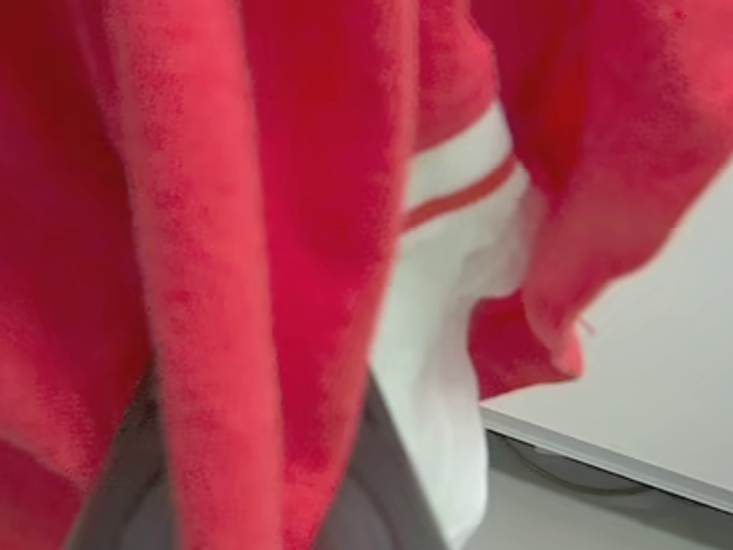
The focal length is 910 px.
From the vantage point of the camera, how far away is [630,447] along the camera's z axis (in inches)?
28.86

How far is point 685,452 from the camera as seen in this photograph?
2.365 ft

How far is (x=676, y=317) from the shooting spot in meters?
0.665

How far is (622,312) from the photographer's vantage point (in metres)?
0.673
